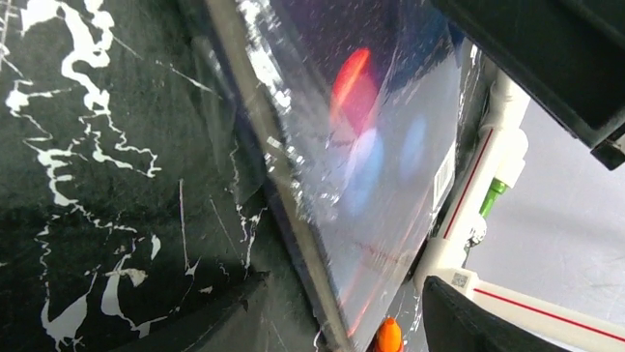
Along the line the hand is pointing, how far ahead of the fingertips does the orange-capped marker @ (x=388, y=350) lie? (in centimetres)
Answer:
4.5
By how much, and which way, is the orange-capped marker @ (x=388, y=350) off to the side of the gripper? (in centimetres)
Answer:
right 2.9
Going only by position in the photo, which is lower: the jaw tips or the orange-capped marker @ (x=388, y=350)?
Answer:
the orange-capped marker @ (x=388, y=350)
